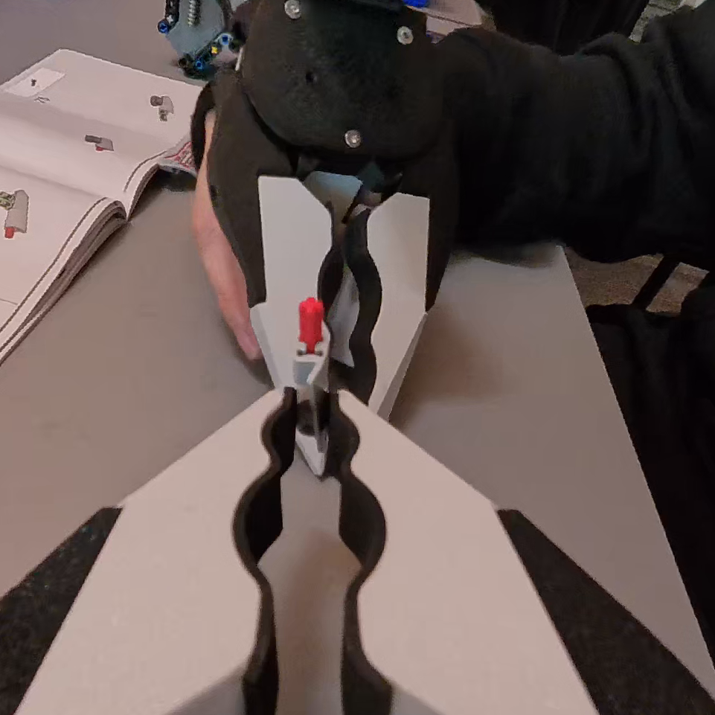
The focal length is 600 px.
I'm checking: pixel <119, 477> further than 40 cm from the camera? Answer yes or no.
No.

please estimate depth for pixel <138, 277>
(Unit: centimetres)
About 28.5 cm.

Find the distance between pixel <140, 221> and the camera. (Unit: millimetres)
About 321 mm.

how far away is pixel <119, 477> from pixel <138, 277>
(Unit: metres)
About 0.118 m.

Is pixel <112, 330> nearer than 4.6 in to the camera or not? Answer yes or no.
No.

